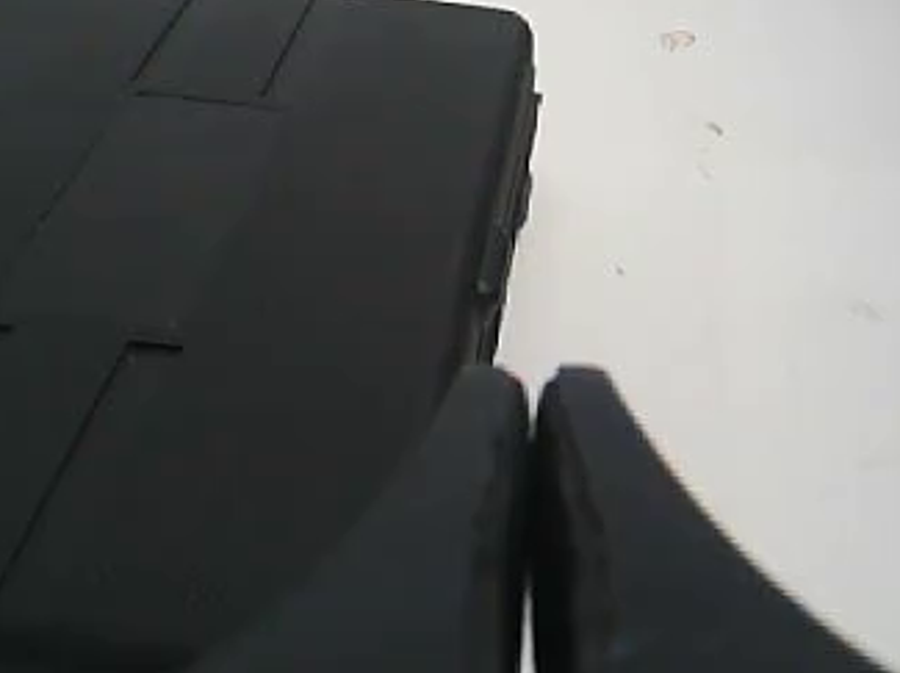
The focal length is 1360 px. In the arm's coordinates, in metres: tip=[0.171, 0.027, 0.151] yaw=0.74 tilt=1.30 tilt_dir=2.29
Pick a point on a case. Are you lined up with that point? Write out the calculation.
Case: pixel (76, 297)
Going straight down, the gripper lands: below the picture
Gap right in the picture: about -0.089 m
Gap up in the picture: about 0.156 m
Picture right, in the arm's axes = (cos(yaw), sin(yaw)) = (cos(0.74), sin(0.74)) = (0.738, 0.674)
Picture up, in the arm's axes = (-sin(yaw), cos(yaw)) = (-0.674, 0.738)
Move = gap right * picture right + gap up * picture up = -0.089 * (0.738, 0.674) + 0.156 * (-0.674, 0.738) = (-0.171, 0.055) m
Target = tip + move = (0.171, 0.027) + (-0.171, 0.055) = (0.000, 0.082) m
Length of the move = sqrt((-0.171)^2 + 0.055^2) = 0.180 m
Lined up (within 0.02 m)? 0.180 >= 0.02, so no
